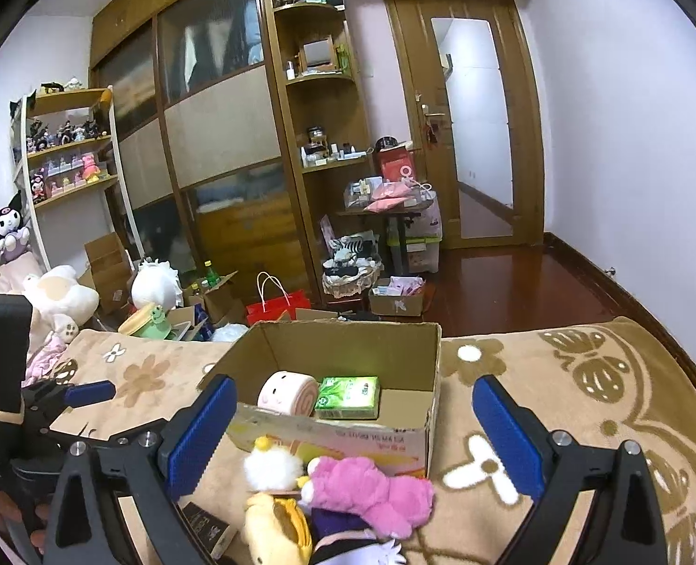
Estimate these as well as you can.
Give me the direct distance from the cardboard box at 418,448 to the pink roll plush at 287,392. Give it in millimetres.
=> 180 millimeters
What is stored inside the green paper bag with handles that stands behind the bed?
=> The bag with handles is red, not green.
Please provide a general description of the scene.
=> The photo shows a bedroom in which a gripper with blue pads is positioned over a bed with a patterned tan blanket. An open box and several plush toys rest on the bed. Behind it are a large wardrobe, shelves holding figurines and assorted items, and a wooden door with a tall panel.
Can you measure the surface at 590,313 to the surface at 277,131 (millimetres)?
=> 1720 millimeters
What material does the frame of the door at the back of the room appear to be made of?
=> The door frame appears to be made of brown wood.
Is the surface at 374,256 nearer the camera than the pink roll plush at 287,392, or is it the reverse?
=> the pink roll plush at 287,392
